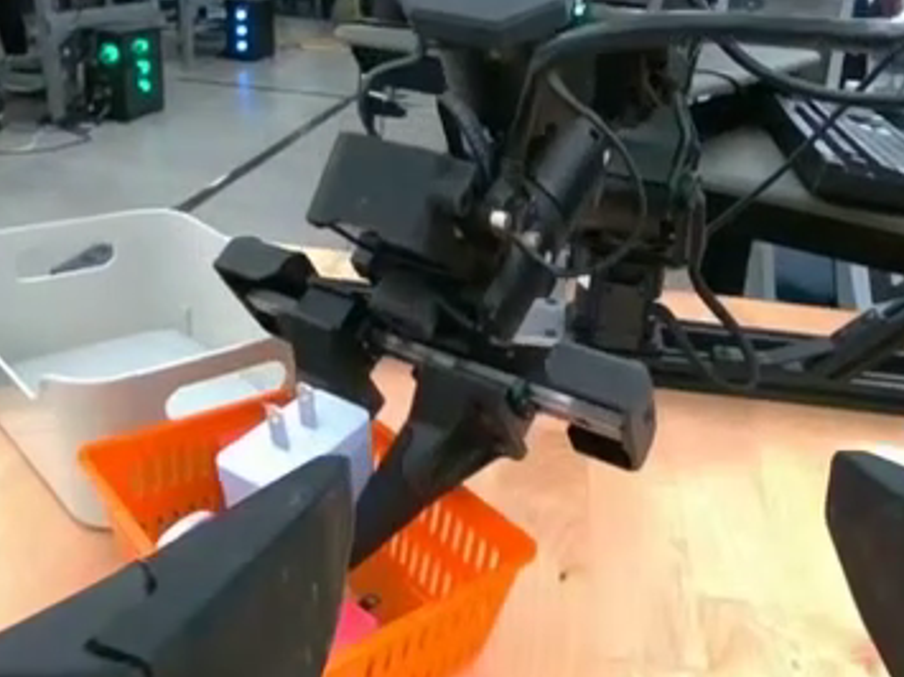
Q1. Going 20 cm along the direction the fingers point: short of the orange basket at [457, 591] still? (Y/N)
A1. N

Q2. What's the vertical misalignment between the gripper heading and the orange basket, seen in the wrist cam in centimetres?
A2. 12.1 down

Q3. sideways move needed to align with the orange basket in centimetres?
A3. 2.9 to the left

